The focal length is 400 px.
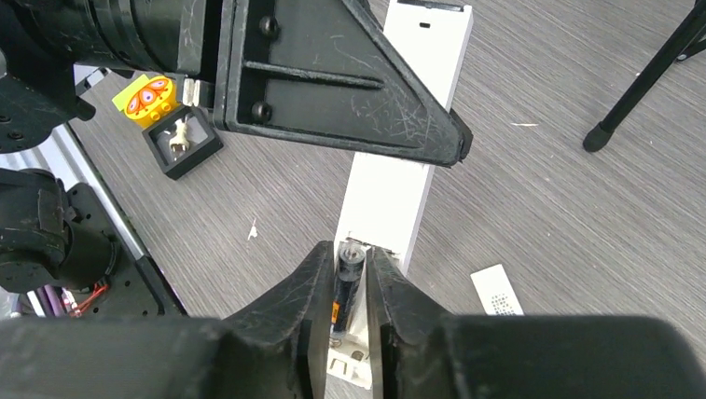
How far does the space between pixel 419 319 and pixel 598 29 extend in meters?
0.471

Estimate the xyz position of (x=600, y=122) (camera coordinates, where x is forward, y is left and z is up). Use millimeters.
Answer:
(360, -222, 69)

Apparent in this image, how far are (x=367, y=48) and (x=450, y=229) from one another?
0.860ft

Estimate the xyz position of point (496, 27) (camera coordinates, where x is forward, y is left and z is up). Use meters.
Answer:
(0.449, -0.160, 0.191)

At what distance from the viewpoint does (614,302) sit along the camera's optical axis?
0.328 m

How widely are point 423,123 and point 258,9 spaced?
0.070 m

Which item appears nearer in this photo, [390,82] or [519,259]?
[390,82]

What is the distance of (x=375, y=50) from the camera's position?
141mm

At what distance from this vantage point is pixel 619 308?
12.82 inches

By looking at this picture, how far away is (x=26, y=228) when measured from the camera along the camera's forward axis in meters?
0.313

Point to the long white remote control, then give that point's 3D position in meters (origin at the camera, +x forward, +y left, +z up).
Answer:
(397, 179), at (0.153, -0.017, 0.008)

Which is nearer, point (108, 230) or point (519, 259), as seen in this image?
point (519, 259)

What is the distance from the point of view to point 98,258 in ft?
1.295

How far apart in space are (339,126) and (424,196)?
42mm

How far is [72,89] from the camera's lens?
0.690 ft

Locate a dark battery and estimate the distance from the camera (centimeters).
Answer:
(346, 287), 15.1 centimeters

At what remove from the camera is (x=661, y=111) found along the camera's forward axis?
1.243ft

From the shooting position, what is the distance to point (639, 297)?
12.81 inches

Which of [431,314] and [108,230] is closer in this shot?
[431,314]
